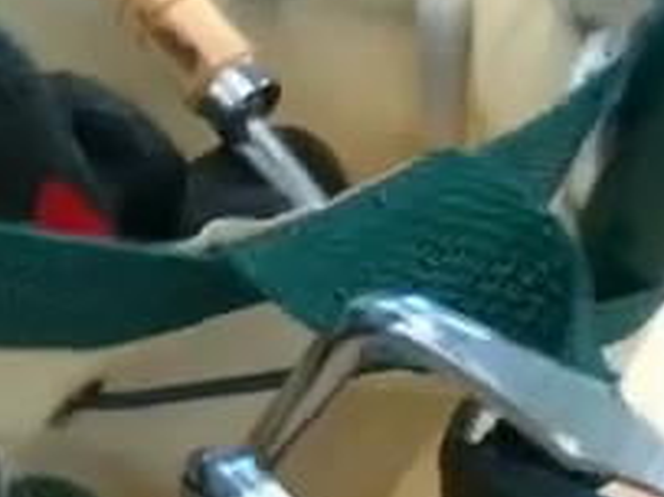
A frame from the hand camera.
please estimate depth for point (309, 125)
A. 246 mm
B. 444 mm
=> A
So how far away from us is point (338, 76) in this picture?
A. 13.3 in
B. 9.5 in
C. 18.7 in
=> B
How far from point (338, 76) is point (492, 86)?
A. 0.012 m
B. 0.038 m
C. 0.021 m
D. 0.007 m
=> B
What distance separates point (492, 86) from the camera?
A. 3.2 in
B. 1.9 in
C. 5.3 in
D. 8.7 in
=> D
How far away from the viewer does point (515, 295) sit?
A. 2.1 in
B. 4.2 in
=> B
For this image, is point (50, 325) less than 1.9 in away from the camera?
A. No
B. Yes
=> A
